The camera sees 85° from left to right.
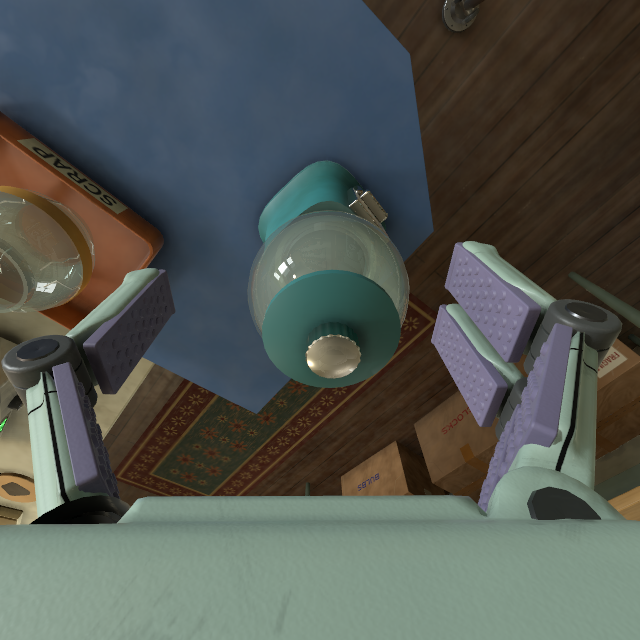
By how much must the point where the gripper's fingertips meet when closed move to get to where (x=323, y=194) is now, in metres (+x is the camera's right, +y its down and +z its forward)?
(0.007, -0.103, 0.173)

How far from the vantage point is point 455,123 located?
109.6 centimetres

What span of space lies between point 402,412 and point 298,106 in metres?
1.669

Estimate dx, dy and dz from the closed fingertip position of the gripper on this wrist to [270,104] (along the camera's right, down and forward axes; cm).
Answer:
(-4.5, -20.5, 21.0)

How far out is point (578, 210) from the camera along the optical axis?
1.251 metres

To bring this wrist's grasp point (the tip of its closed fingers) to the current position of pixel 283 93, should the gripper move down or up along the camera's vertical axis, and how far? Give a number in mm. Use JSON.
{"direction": "up", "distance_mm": 213}

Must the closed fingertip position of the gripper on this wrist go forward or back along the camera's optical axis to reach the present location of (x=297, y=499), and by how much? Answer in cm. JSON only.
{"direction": "back", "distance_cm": 8.7}

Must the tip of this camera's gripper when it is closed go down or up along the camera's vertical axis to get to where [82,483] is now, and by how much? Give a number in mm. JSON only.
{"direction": "down", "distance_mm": 34}

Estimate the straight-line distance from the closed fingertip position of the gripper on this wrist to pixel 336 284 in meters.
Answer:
0.069

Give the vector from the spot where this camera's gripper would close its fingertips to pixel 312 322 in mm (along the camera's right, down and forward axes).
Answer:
(0, 9, 75)

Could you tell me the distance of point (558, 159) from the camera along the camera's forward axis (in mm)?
1159

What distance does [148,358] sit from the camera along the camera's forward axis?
1.655 feet

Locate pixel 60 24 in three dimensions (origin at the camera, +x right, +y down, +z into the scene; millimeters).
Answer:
(-230, -261, 305)

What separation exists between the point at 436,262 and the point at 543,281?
0.462 meters

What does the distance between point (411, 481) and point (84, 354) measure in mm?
1899

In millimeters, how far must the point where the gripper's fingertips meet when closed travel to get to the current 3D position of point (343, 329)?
73

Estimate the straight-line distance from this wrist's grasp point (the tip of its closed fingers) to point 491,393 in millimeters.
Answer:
68

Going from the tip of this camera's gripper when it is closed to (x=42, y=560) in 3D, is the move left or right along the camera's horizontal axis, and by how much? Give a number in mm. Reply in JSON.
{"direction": "left", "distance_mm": 22}

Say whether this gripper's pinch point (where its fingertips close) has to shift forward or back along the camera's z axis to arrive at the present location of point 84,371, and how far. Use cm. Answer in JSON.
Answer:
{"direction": "back", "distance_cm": 4.0}

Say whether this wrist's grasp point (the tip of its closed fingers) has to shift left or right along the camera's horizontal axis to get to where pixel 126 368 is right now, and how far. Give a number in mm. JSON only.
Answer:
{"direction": "left", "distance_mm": 53}
